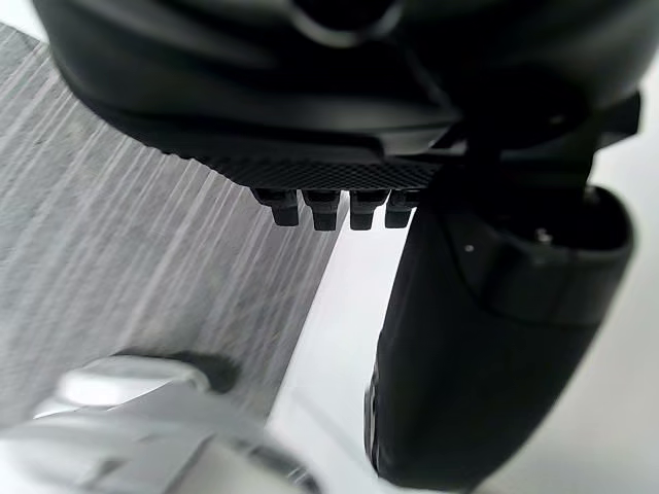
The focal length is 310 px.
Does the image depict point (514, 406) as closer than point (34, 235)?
Yes

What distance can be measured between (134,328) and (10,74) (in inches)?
19.21

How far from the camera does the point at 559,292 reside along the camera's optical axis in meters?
0.045

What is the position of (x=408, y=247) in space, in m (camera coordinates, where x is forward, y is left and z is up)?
(0.061, -0.013, 0.003)

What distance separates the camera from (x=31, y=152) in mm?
499

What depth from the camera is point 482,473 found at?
6.6 cm

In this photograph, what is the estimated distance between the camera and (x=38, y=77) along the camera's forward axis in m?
0.520

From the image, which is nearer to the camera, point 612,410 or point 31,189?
point 612,410

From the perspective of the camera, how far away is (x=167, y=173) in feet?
1.851

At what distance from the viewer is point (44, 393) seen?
0.456 meters

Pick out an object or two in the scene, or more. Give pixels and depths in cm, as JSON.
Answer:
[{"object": "floor", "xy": [125, 237], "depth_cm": 52.4}]

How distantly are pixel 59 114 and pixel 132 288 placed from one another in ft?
1.075

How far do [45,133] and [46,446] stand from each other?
535 mm

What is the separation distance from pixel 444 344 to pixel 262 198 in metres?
0.078

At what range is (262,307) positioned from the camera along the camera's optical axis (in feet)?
1.893

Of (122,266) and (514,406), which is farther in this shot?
(122,266)

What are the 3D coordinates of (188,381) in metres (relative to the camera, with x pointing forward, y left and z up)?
(0.443, 0.224, -0.170)

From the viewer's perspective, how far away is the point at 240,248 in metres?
0.583
